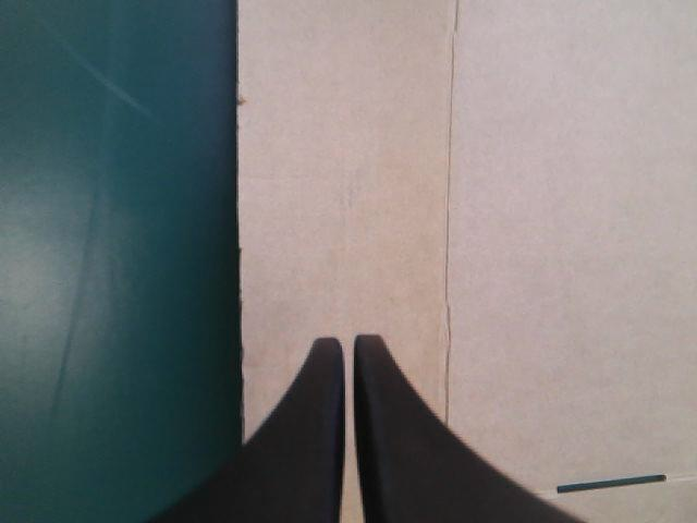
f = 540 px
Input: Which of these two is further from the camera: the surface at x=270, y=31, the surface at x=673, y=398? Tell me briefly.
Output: The surface at x=673, y=398.
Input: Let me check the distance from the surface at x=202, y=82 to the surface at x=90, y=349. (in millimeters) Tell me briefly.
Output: About 115 millimeters apart.
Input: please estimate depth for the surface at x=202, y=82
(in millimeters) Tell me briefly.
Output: Depth: 216 millimeters.
